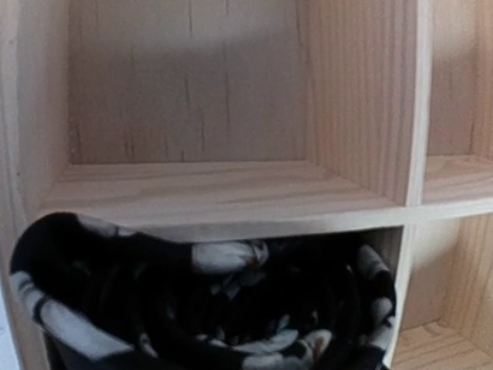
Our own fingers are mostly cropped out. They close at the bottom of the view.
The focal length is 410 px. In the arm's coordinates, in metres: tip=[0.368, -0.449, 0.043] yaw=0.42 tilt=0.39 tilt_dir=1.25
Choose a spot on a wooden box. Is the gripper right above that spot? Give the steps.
Wooden box: at (238, 55)
Where the gripper would land: (209, 301)
Offset right in the picture ≈ 0.009 m
Offset up in the picture ≈ 0.077 m
Picture right, in the arm's axes = (cos(yaw), sin(yaw)) = (cos(0.42), sin(0.42)) = (0.913, 0.408)
Picture up, in the arm's axes = (-sin(yaw), cos(yaw)) = (-0.408, 0.913)
Move = offset right × picture right + offset up × picture up = 0.009 × (0.913, 0.408) + 0.077 × (-0.408, 0.913) = (-0.023, 0.074) m
Goal = tip + move = (0.368, -0.449) + (-0.023, 0.074) = (0.345, -0.375) m
Distance to move = √((-0.023)² + 0.074²) = 0.077 m
Lined up (within 0.02 m)? 0.077 ≥ 0.02, so no
